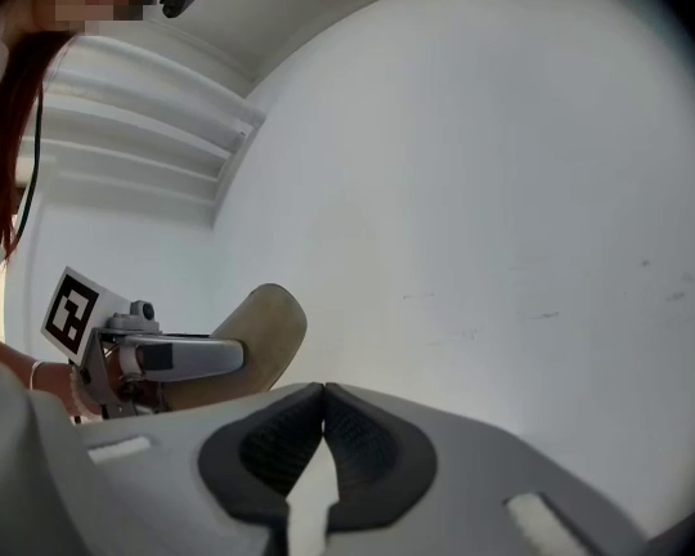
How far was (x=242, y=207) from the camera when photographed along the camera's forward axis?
0.807 meters

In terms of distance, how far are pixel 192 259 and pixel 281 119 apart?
86.4 cm

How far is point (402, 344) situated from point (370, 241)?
0.840 ft

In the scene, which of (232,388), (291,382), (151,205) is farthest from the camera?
(151,205)

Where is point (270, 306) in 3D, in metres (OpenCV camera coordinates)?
(-0.075, 0.028, 0.180)

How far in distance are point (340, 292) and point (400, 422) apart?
1.481 feet

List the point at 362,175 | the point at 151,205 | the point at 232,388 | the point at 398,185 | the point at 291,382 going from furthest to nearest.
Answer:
1. the point at 151,205
2. the point at 291,382
3. the point at 362,175
4. the point at 398,185
5. the point at 232,388

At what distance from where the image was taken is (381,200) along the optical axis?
1.543 feet

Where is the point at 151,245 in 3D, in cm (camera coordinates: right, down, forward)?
(-98.6, -18.1, 69.8)

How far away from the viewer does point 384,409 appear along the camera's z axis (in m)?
0.075

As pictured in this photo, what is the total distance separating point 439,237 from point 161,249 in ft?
3.954

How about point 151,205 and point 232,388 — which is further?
point 151,205

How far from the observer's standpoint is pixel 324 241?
0.551 m

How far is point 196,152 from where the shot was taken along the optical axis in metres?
0.854

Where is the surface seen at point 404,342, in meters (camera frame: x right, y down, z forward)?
(0.131, 0.145, 0.422)

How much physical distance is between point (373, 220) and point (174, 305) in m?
1.030

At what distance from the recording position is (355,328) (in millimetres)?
485

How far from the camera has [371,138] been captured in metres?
0.490

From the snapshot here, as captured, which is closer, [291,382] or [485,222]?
[485,222]

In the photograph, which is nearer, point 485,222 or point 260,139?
point 485,222

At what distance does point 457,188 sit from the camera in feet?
1.255

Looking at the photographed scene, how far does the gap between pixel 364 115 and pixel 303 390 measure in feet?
2.291

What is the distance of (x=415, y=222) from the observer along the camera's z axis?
429 millimetres
